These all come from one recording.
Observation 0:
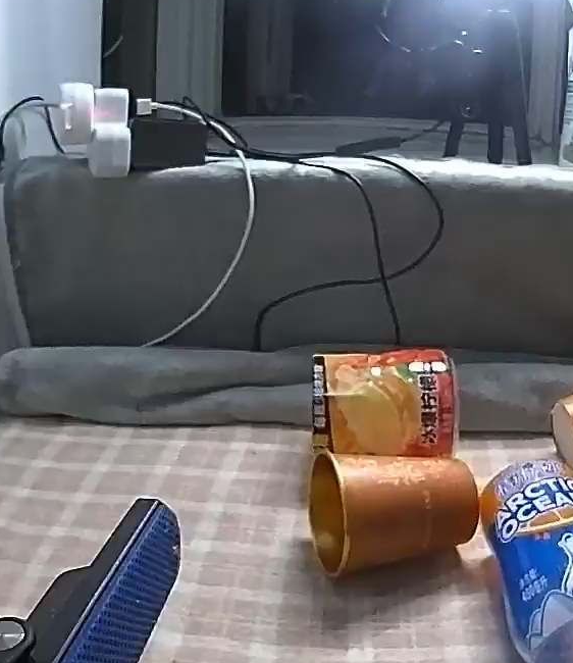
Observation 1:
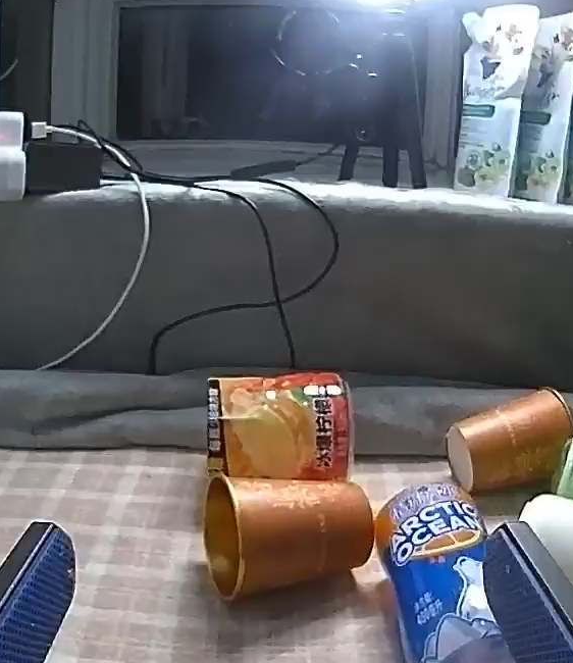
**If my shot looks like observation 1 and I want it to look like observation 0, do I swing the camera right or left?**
Left.

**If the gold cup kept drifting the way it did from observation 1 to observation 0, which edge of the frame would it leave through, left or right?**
Right.

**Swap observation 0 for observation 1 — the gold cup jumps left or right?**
Left.

